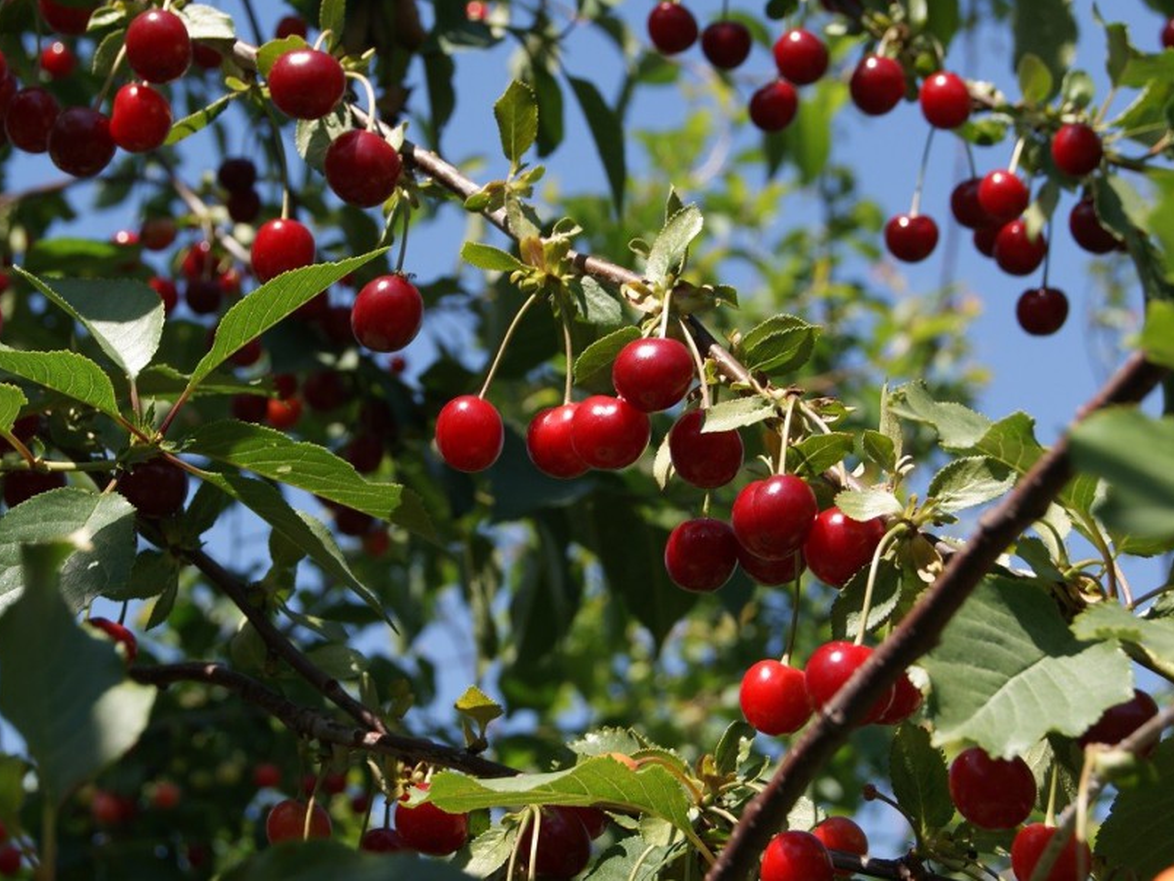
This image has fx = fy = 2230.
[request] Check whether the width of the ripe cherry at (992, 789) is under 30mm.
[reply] Yes.
